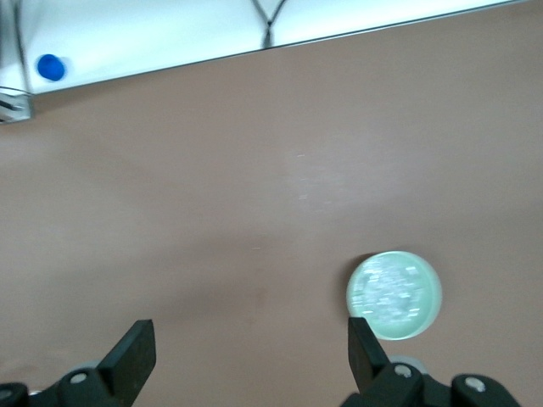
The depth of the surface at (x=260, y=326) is 54.9 cm.
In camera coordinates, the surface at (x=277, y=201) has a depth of 55.3 cm.
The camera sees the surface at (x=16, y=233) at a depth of 55.6 cm.
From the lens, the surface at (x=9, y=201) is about 55.7 cm away.
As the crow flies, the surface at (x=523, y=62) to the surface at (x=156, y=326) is 76.7 cm.
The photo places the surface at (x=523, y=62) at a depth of 55.2 cm.
